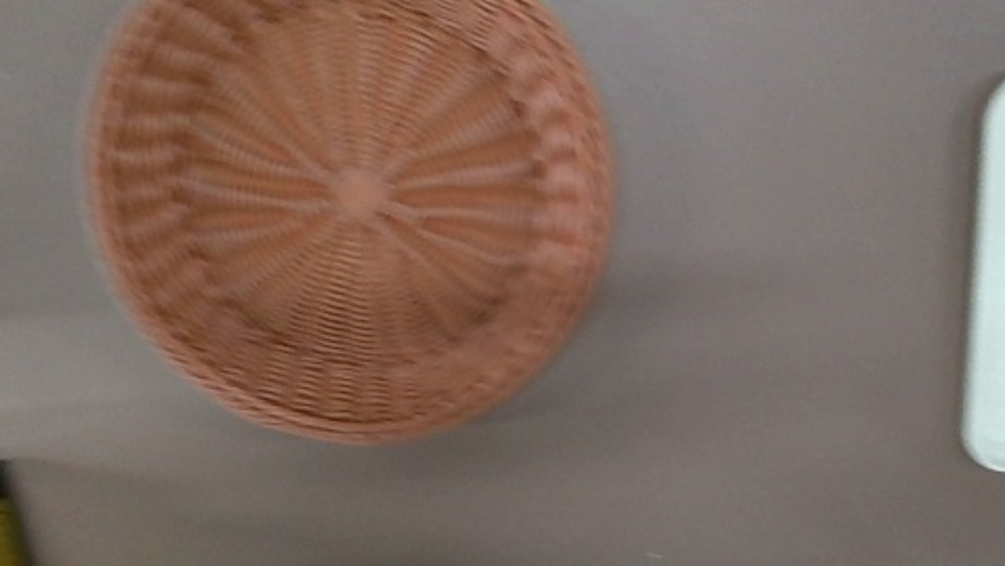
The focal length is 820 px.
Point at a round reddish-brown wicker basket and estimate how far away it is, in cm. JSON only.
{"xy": [356, 194], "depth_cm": 49.8}
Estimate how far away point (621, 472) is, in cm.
56.5
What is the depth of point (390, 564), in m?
0.585
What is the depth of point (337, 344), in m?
0.522
